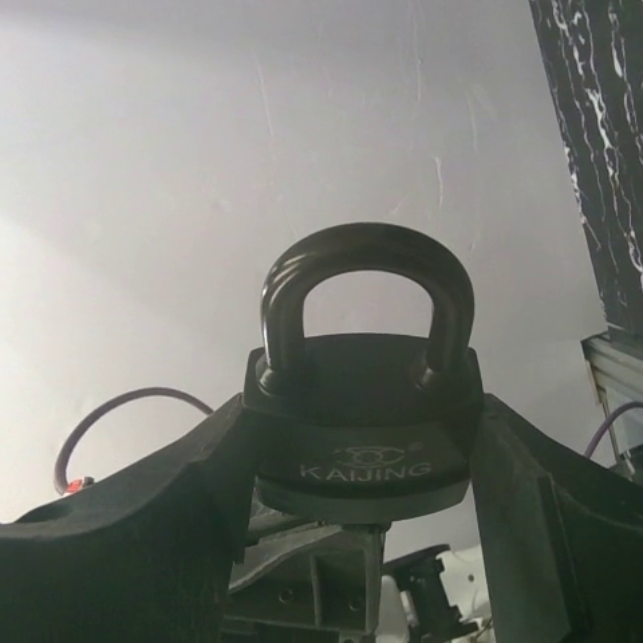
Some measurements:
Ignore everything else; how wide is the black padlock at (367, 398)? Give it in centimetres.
5.4
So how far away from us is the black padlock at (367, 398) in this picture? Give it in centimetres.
13.0
